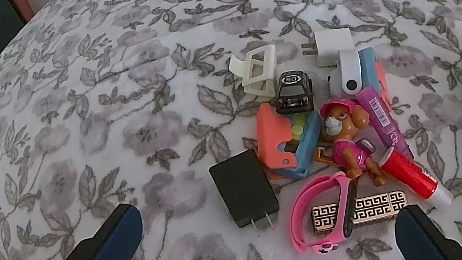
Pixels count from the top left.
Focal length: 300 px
1. How wide is the small black car from the gripper's point of view?
(1) 17 mm
(2) 31 mm
(3) 100 mm
(4) 56 mm
2
2. What's the distance from my viewpoint to the small black car?
(1) 257 mm
(2) 379 mm
1
3. distance from the red-tipped tube seen at <405, 170> to the small black car seen at <296, 92>?
(1) 113 mm
(2) 377 mm
(3) 206 mm
1
4. How far away from the viewer does the red-tipped tube sit?
(1) 413 mm
(2) 122 mm
(3) 224 mm
(4) 762 mm
3
5. Using depth, how far is the pink wristband seen at <323, 183> from the gold patterned bar seen at <378, 207>?
(1) 73 mm
(2) 106 mm
(3) 50 mm
(4) 34 mm
3
6. I want to know how far the gold patterned bar is from the camera.
(1) 140 mm
(2) 222 mm
2
